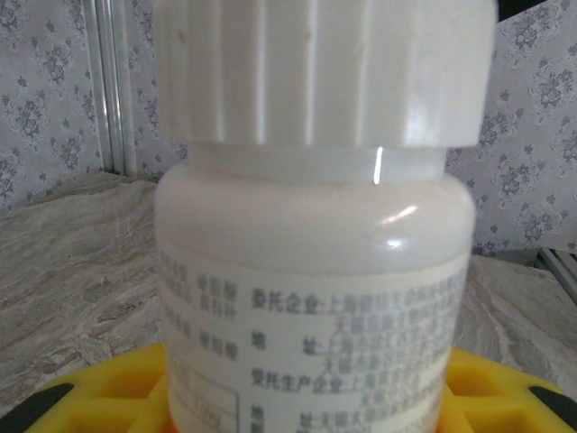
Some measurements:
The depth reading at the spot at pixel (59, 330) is 295 millimetres.
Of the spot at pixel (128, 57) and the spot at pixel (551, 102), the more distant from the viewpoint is the spot at pixel (128, 57).
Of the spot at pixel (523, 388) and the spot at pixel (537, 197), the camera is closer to the spot at pixel (523, 388).
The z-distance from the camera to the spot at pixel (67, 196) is 496 millimetres.
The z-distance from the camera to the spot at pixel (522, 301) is 421 millimetres.
